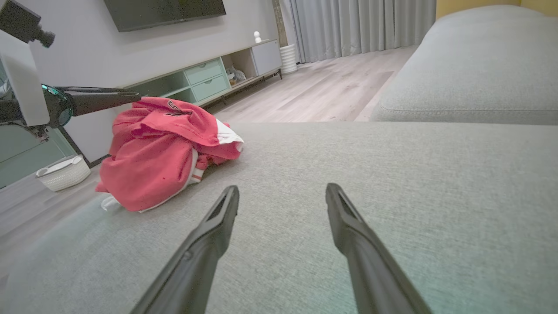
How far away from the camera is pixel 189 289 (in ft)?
0.201

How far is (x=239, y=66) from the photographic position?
263.9cm

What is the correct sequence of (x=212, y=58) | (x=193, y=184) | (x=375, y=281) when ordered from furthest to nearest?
(x=212, y=58), (x=193, y=184), (x=375, y=281)

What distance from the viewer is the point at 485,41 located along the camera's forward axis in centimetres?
59.0

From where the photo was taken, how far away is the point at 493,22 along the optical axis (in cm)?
86.5

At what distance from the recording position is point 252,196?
0.737ft

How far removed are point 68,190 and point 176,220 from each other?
190.9 cm

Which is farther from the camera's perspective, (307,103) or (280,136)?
(307,103)

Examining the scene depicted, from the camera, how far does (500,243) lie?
120mm

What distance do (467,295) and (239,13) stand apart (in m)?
3.319

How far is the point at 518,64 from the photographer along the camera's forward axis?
1.299 feet

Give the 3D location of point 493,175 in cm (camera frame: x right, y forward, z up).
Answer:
(16.9, 16.4, 0.0)

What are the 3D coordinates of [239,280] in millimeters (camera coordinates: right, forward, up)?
(-28, 151, -74)

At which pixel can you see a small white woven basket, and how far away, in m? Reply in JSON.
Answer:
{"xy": [65, 176], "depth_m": 1.506}

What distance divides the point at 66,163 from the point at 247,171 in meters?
1.995

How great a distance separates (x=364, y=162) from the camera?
0.225m

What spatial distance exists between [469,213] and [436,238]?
0.111 ft

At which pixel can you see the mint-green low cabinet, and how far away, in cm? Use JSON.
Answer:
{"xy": [205, 76], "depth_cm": 206.2}

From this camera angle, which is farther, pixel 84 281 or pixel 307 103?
pixel 307 103
